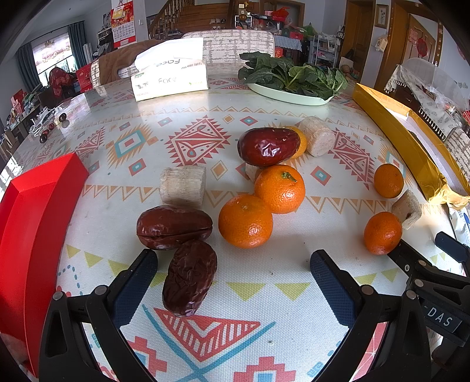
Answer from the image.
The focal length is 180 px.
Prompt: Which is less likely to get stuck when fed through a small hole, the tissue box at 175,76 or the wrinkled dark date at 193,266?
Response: the wrinkled dark date

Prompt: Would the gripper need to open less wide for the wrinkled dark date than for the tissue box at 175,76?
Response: yes

